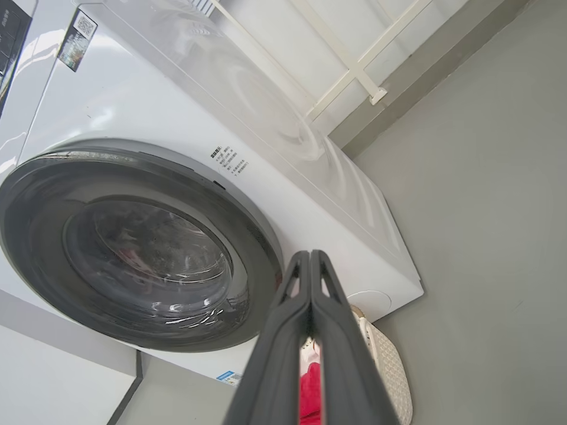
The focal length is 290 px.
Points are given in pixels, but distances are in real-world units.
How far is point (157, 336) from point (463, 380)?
58.9 cm

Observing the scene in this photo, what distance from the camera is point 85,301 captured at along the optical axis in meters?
0.572

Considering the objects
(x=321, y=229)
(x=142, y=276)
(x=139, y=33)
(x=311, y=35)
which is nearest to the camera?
(x=139, y=33)

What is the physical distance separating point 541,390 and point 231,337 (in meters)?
0.517

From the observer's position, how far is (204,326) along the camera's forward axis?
24.16 inches

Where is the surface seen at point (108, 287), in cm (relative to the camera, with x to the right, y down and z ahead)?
(-34.9, 14.9, 58.9)

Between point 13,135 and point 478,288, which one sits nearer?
point 13,135

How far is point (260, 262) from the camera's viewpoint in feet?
1.498

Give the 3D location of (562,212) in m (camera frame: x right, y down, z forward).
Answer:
(0.488, 0.000, 0.460)

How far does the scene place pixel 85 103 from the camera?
381 millimetres

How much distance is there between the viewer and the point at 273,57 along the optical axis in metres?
1.127

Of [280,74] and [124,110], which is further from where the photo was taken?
[280,74]

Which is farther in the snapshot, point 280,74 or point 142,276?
point 280,74

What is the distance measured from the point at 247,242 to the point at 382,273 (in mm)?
251

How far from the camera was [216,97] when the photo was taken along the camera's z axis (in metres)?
0.413

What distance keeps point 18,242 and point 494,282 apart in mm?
814

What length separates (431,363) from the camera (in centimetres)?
50.2

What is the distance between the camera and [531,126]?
1.984 feet

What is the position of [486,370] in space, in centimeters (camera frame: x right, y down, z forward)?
(31.9, 25.0, 42.4)

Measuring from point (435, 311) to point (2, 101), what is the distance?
0.780 m

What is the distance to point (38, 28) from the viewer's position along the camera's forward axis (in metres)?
0.327

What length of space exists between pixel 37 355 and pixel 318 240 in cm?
155.1

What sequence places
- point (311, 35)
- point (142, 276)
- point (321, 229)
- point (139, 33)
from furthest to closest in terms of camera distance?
point (311, 35) → point (142, 276) → point (321, 229) → point (139, 33)
